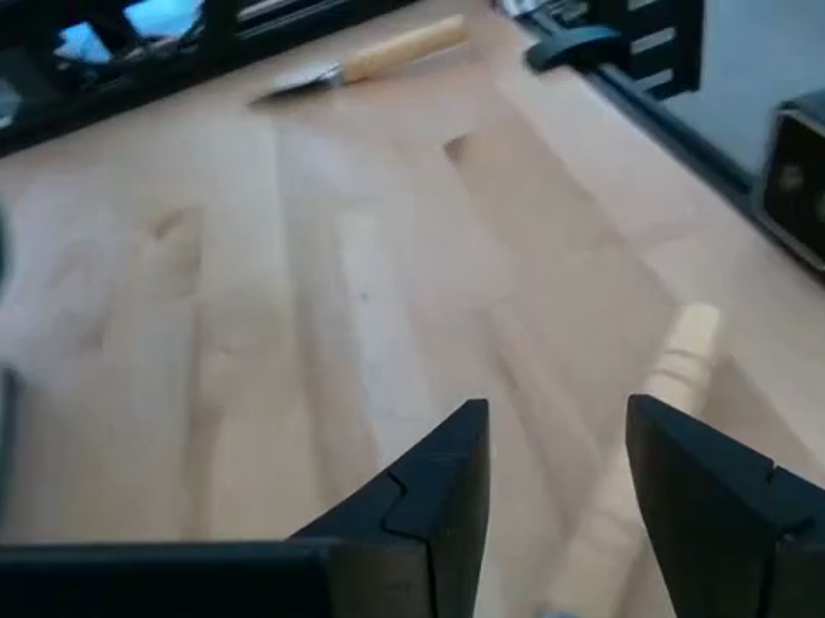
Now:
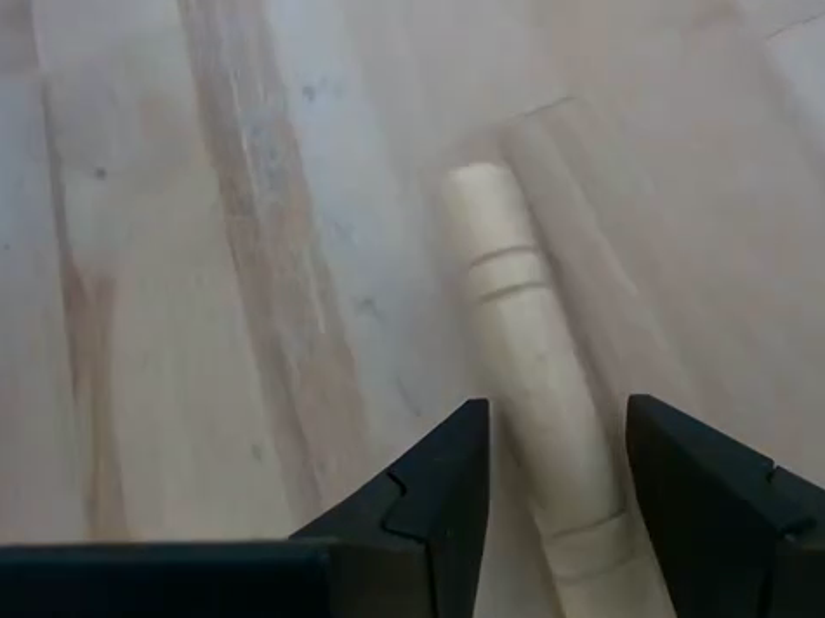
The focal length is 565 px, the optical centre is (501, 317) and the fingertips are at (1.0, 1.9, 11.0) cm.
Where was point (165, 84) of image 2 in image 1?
[274, 299]
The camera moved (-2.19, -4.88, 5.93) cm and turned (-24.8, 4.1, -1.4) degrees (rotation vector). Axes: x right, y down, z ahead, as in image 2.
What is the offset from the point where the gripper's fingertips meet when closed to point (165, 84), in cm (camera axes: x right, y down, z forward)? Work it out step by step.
Match in image 1: (274, 299)
Lens distortion: small
Without the rotation = (274, 299) rotated by (24.8, -4.1, 1.4) degrees = (197, 21)
Disparity in y = 21 - 84 = -63 px
Pixels from centre = 21 - 317 = -296 px
Depth = (focal length · move down - pixels from centre · move ahead) / disparity = (565 · (-4.88) - (-296) · 5.93) / (-63) = (-2757.2 - (-1755.28)) / (-63) = -1001.92 / (-63) = 15.9 cm
Right of the camera ≈ -9.6 cm
Down from the camera ≈ -6.7 cm
Offset = (right, down, depth) - fingertips = (-9.6, -6.7, 15.9) - (1.0, 1.9, 11.0) = (-10.6, -8.6, 4.9) cm
Between the fingers? no
